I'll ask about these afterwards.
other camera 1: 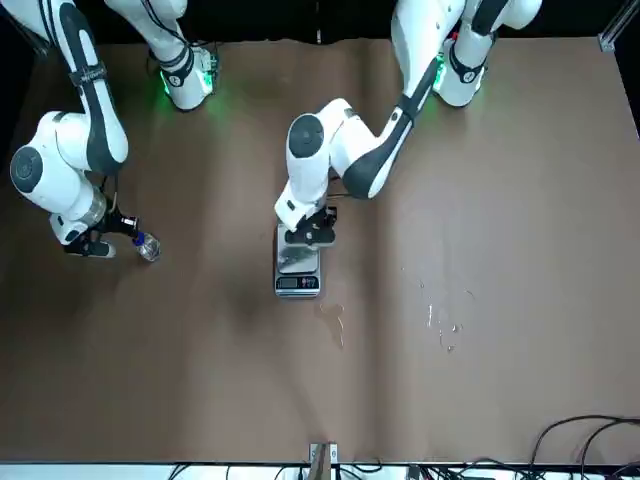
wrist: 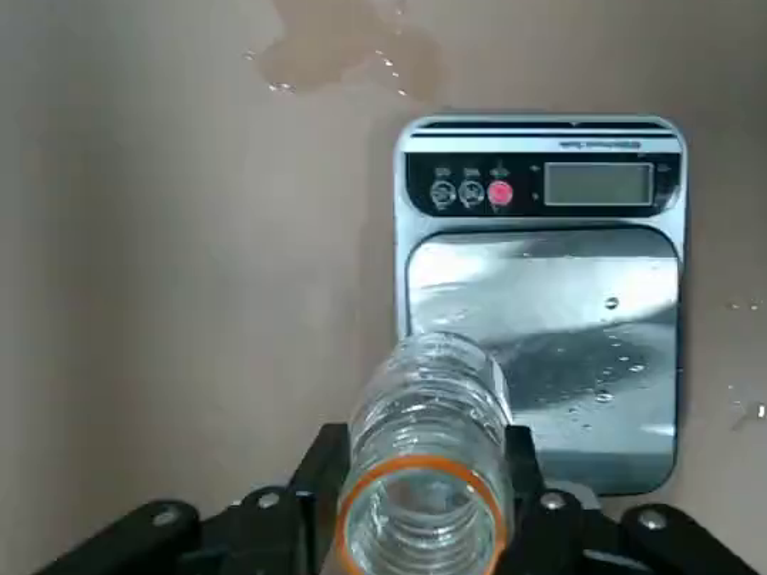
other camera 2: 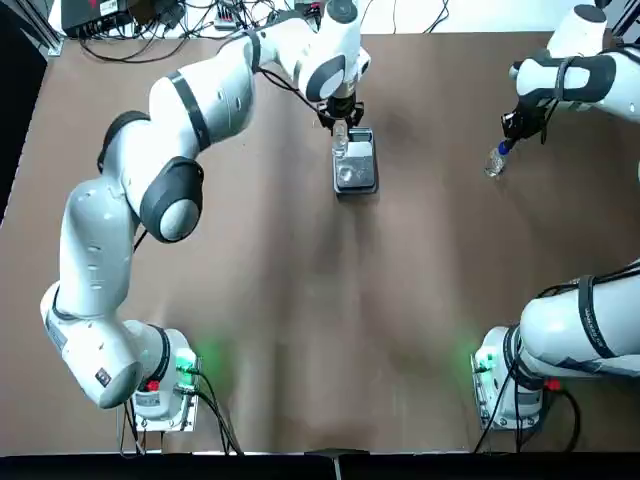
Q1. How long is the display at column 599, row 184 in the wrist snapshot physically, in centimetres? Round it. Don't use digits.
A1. Five centimetres

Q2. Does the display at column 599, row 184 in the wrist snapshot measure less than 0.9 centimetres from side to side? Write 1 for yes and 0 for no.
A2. 0

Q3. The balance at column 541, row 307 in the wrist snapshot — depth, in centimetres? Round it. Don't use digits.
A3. Twenty-seven centimetres

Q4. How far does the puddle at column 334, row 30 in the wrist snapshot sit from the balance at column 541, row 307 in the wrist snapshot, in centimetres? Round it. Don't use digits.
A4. Eighteen centimetres

